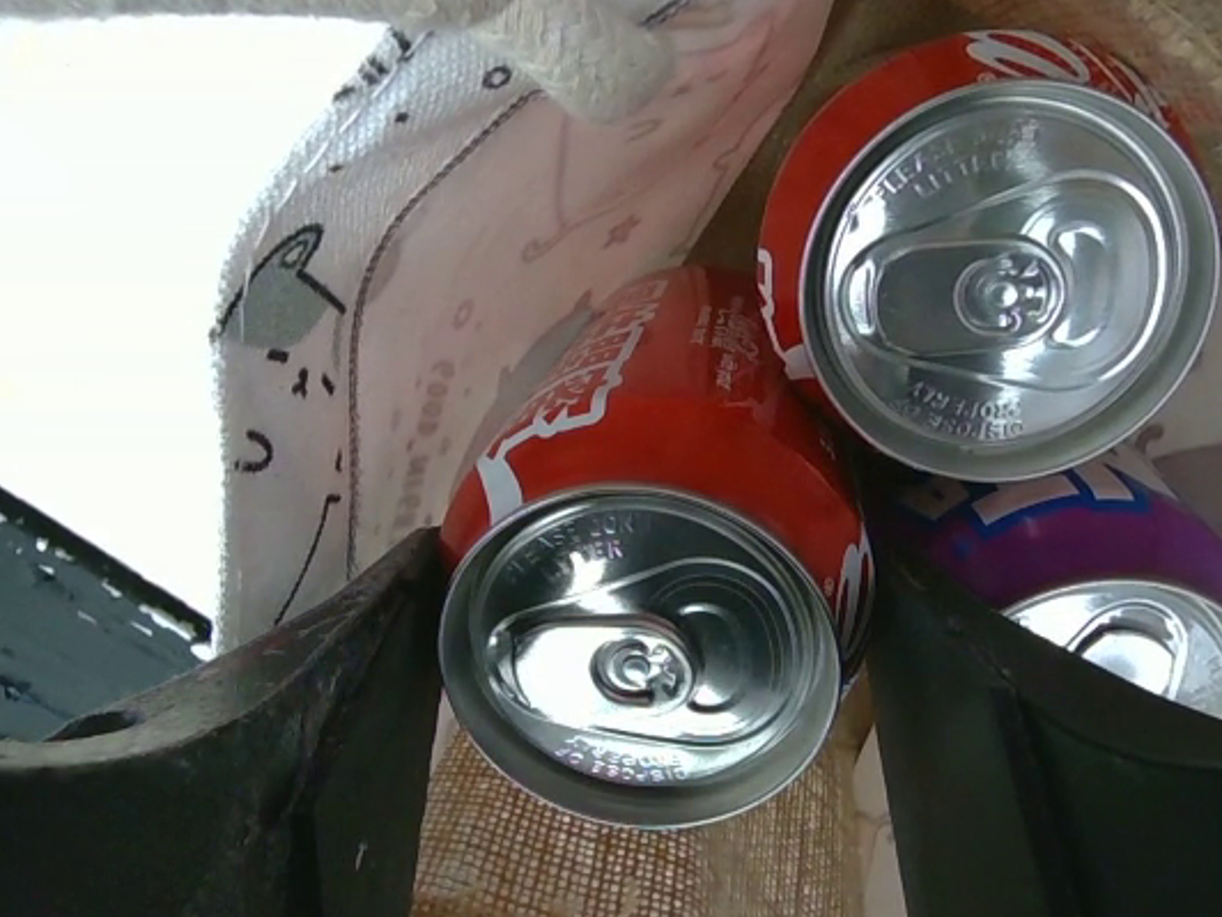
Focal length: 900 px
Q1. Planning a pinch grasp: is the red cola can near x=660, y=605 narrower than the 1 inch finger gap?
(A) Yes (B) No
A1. (B) No

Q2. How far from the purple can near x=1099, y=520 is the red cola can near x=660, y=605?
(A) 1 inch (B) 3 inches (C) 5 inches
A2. (B) 3 inches

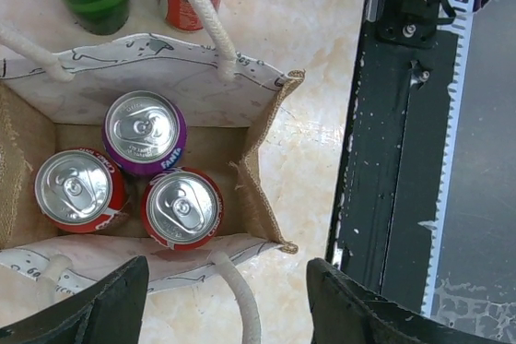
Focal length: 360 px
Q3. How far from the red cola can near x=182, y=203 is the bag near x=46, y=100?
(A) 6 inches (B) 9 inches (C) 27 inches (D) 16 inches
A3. (A) 6 inches

